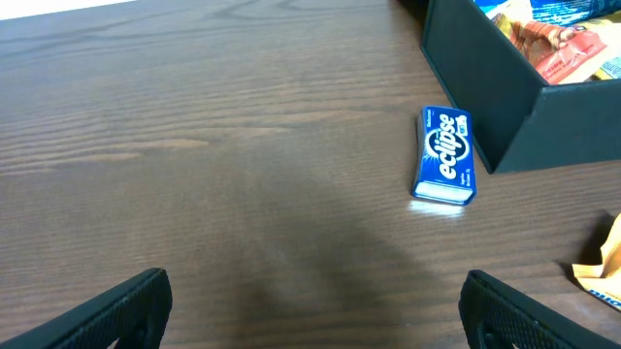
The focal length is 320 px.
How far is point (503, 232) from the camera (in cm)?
20.9
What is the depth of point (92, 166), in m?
0.272
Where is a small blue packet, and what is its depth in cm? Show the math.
Pixel: (444, 183)
Endpoints: (419, 153), (472, 157)
Size in the image = sqrt((472 - 419)**2 + (157 - 153)**2) = 53 px
Actual size ~ 3.7 cm
Distance from the camera = focal length * actual size / size in the image = 320 * 3.7 / 53 = 22.3 cm
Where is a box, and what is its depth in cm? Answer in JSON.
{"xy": [546, 125], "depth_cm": 19.7}
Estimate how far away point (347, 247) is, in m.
0.210
